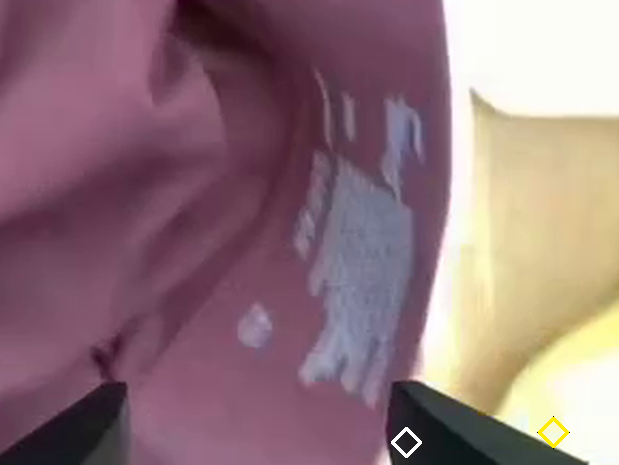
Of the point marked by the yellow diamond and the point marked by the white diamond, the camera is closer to the point marked by the white diamond.
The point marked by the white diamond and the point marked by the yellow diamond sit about 13.2 centimetres from each other.
